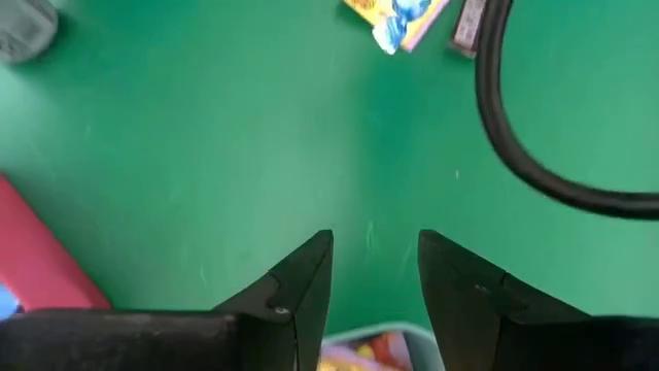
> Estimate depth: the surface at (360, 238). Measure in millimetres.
228 mm.
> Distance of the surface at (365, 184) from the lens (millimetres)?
237 mm.
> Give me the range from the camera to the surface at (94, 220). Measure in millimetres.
238 mm.
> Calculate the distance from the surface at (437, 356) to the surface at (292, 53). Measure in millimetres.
241 mm.
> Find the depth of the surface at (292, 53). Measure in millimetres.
265 mm.
